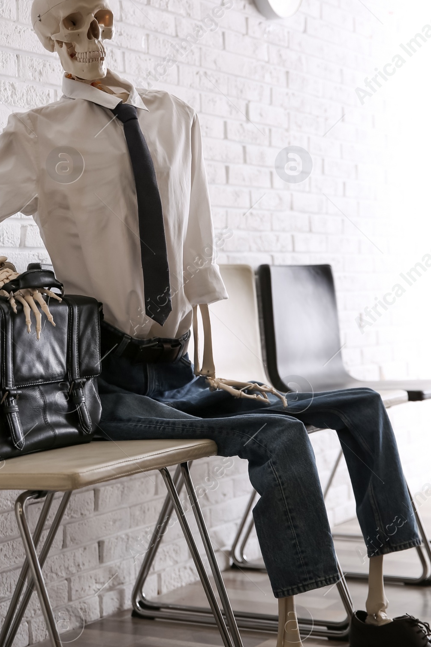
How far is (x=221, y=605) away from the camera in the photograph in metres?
2.42

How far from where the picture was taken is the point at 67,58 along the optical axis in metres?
1.99

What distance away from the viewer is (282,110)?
327 centimetres

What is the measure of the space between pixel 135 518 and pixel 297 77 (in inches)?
65.1

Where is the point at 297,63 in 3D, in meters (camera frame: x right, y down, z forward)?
(0.29, -0.90, 3.37)

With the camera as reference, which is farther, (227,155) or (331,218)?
(331,218)

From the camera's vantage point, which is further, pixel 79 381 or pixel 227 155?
pixel 227 155

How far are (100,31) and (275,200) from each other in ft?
4.33

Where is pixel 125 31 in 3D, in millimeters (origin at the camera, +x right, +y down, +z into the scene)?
(-236, -759, 2514)

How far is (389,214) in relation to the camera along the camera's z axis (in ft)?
13.1

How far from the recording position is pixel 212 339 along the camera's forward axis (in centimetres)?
233

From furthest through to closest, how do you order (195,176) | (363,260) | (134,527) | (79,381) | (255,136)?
1. (363,260)
2. (255,136)
3. (134,527)
4. (195,176)
5. (79,381)

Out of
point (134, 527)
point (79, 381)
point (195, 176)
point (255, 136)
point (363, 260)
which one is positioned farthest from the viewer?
point (363, 260)

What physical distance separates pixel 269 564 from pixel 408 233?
8.91 feet

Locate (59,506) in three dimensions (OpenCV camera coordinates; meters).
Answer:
(-0.35, 0.41, 2.20)

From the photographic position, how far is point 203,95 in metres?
2.84

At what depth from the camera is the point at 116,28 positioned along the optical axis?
248 centimetres

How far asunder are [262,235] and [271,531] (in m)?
1.58

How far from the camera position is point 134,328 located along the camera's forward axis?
1.92 m

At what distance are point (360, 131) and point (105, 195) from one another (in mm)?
2092

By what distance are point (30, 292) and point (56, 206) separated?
12.0 inches

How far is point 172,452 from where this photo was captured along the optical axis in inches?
65.2

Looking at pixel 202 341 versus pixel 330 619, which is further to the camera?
pixel 202 341
